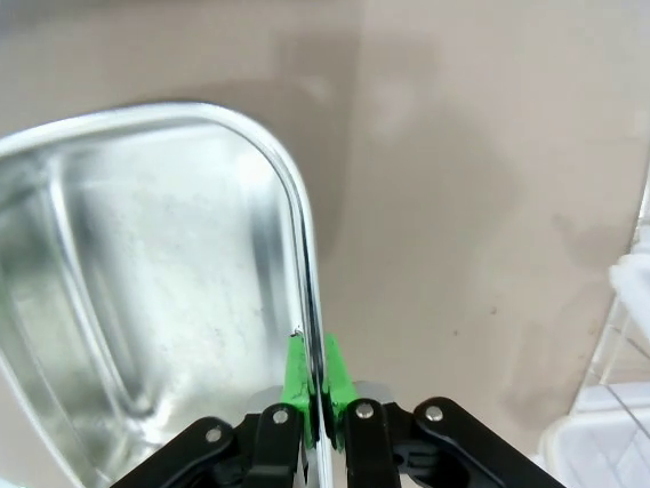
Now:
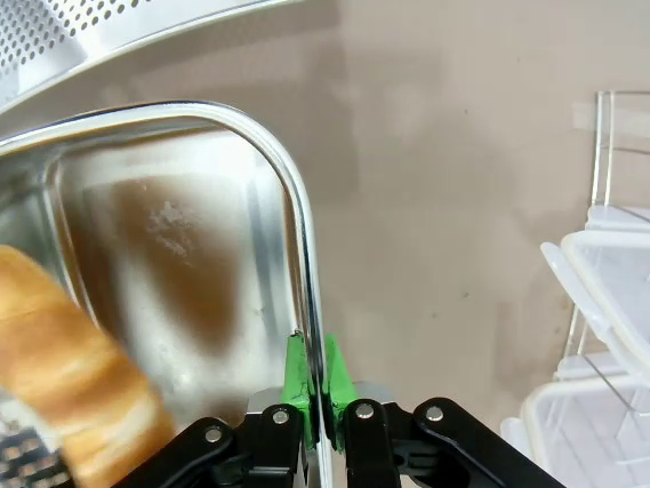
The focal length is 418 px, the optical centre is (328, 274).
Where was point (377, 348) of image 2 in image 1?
[384, 365]
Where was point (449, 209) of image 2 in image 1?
[490, 211]
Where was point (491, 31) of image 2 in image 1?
[559, 14]
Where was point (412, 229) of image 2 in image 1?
[445, 229]
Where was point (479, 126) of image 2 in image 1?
[535, 118]
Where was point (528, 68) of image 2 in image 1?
[593, 62]
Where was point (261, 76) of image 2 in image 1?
[282, 22]
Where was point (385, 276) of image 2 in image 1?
[406, 282]
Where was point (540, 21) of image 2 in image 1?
[609, 14]
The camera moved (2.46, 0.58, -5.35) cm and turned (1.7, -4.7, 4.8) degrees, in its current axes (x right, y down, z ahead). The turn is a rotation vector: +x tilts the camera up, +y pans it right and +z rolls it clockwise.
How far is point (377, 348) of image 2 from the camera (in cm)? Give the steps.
In image 1: (384, 365)
Lens distortion: small
With the camera's turn undone = (384, 365) rotated by (-1.7, 4.7, -4.8) degrees = (428, 373)
Disparity in x = 428 - 377 = 51 px
Pixels from centre = 428 - 328 = 100 px
Depth = (focal length × move right - pixels from centre × move ahead) / disparity = (418 × 2.46 - 100 × (-5.35)) / 51 = (1028.28 - (-535)) / 51 = 1563.28 / 51 = 30.7 cm
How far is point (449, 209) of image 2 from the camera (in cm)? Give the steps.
In image 1: (490, 211)
Lens distortion: too large to triangulate
Depth ≈ 26.3 cm
